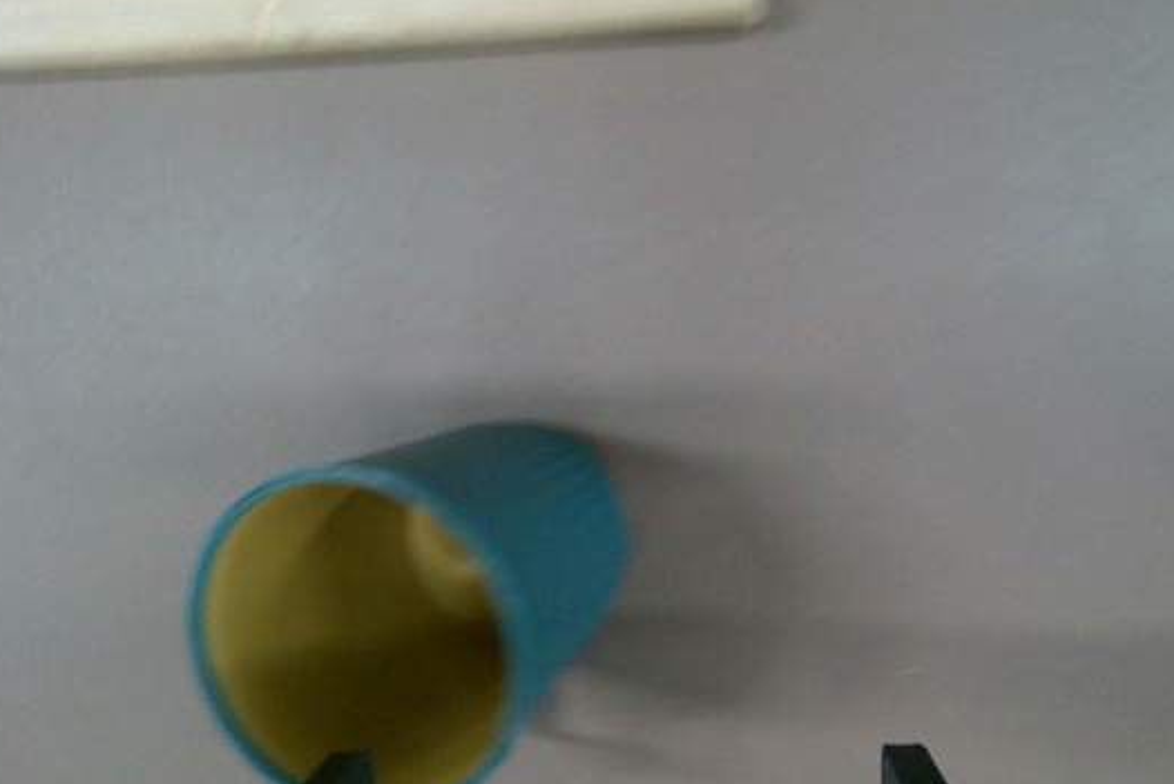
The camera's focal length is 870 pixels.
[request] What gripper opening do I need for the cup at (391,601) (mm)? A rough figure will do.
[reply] 87 millimetres
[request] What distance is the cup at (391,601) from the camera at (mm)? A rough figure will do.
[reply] 266 millimetres
